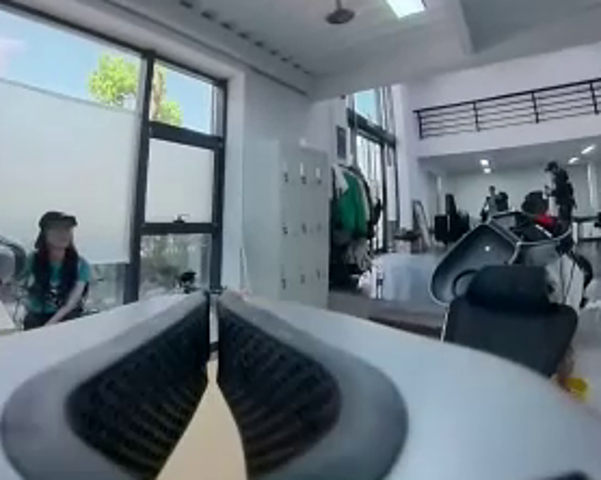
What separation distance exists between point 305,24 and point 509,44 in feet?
6.261

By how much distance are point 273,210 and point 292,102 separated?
1.461 metres

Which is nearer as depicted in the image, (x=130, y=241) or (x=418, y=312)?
(x=130, y=241)

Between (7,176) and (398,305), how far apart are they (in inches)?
138.34

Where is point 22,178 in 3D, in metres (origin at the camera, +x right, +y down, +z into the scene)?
(-1.757, -0.286, 1.617)

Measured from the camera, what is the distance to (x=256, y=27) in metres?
2.430

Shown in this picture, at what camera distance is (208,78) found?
9.230ft

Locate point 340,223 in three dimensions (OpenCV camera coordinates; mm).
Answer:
(461, -179, 3928)

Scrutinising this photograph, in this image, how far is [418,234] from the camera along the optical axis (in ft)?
19.455

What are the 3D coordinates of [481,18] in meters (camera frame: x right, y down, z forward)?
(1.699, -1.764, 2.378)

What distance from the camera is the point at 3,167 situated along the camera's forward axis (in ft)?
4.914

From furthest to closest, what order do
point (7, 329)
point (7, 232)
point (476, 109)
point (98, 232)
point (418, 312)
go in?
point (476, 109)
point (418, 312)
point (98, 232)
point (7, 232)
point (7, 329)

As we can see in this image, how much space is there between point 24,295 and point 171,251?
134.9 cm

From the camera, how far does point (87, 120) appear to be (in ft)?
6.265

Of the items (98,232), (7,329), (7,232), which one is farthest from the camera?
(98,232)

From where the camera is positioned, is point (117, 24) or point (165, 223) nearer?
point (117, 24)

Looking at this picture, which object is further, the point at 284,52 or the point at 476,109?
the point at 476,109

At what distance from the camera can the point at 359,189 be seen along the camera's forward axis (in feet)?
13.372

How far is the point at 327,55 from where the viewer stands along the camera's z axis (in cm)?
306.5

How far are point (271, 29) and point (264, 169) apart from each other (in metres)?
1.267

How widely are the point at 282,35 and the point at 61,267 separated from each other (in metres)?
2.598

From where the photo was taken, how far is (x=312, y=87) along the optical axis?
3.601 m

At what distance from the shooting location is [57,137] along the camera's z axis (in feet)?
5.749
